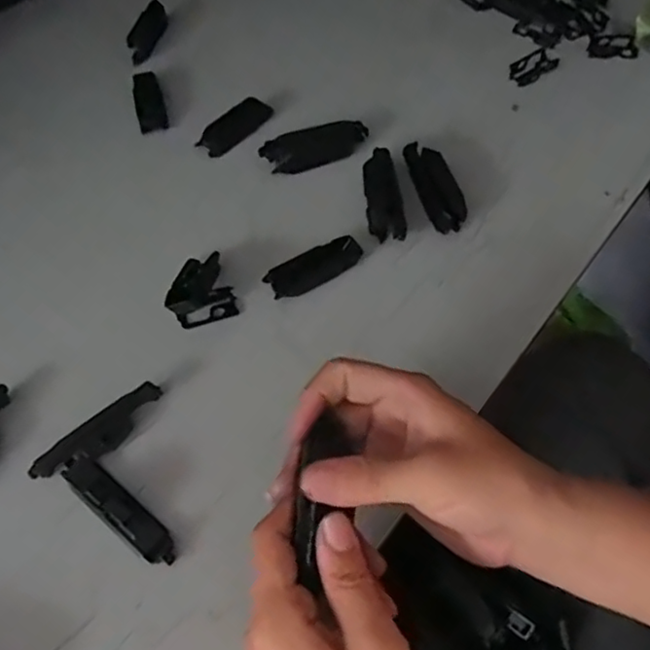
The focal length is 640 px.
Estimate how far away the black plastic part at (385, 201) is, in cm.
45.0
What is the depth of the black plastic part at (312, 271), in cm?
42.3
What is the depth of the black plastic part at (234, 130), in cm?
49.1
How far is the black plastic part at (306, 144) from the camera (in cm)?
47.0
